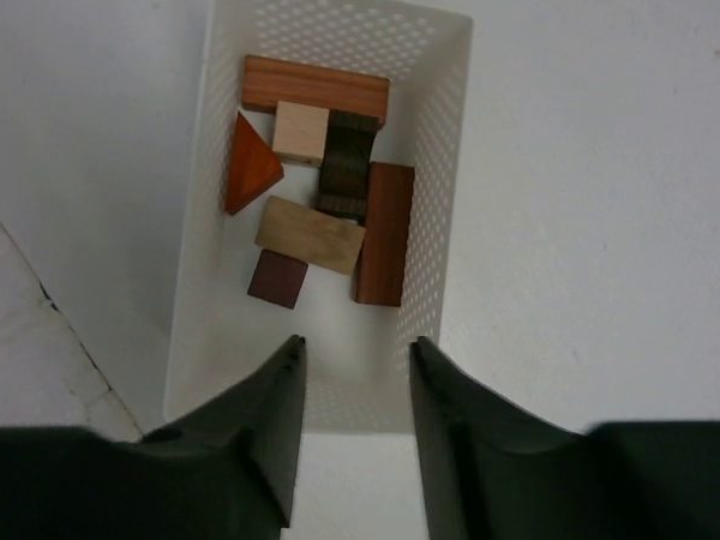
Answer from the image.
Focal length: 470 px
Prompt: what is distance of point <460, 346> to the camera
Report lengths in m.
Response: 0.317 m.

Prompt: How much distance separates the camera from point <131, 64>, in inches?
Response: Looks like 11.3 in.

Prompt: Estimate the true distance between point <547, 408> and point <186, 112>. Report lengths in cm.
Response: About 31.0 cm apart.

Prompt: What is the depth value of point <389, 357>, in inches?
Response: 12.0 in.

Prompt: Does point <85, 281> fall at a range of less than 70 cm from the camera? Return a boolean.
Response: true

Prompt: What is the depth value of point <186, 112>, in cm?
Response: Around 29.2 cm.

